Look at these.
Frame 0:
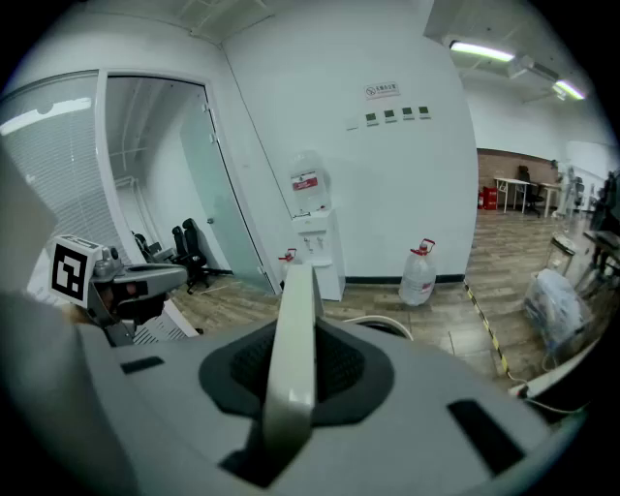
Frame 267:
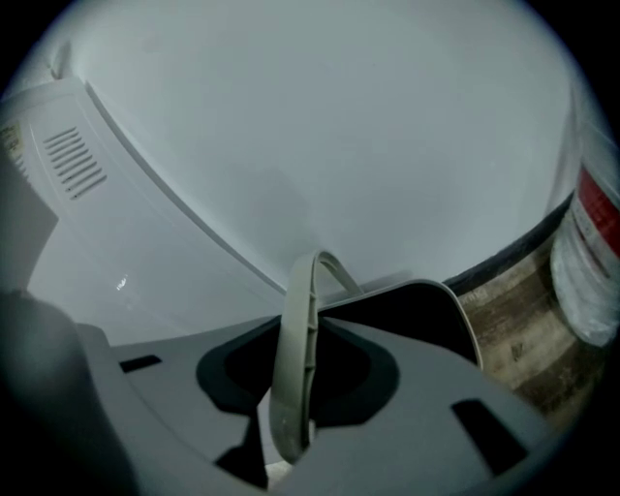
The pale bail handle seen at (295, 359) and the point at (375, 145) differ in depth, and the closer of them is the pale bail handle seen at (295, 359).
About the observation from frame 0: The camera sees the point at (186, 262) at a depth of 2178 millimeters.
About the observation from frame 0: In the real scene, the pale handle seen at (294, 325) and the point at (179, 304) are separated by 2786 millimeters, point to point.
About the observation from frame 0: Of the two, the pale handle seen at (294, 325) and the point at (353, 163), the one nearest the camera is the pale handle seen at (294, 325).
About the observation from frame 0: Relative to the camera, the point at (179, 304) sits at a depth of 1803 millimeters.
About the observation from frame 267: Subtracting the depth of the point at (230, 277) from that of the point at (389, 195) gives -60 millimeters.
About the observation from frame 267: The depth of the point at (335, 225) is 145 millimeters.
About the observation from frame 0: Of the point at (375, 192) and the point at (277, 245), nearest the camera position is the point at (375, 192).
